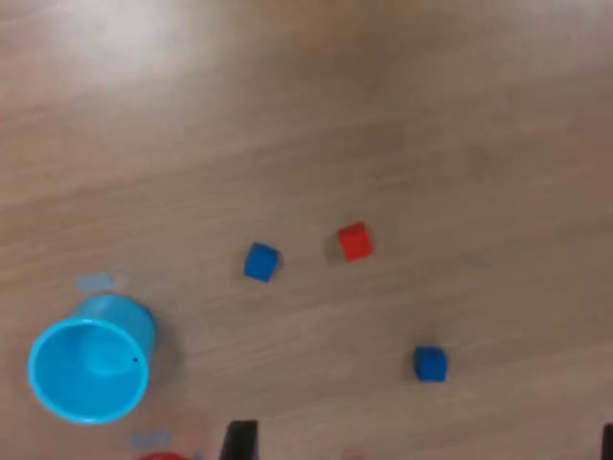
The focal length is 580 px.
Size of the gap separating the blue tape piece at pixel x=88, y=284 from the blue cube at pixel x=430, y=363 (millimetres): 298
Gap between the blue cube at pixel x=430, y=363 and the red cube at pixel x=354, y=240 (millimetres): 121
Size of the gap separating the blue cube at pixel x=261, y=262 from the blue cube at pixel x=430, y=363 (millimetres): 170
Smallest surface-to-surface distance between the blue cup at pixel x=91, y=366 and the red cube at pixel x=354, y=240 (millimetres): 186
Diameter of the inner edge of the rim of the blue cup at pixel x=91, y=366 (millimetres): 90
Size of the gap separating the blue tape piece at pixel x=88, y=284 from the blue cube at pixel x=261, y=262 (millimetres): 125
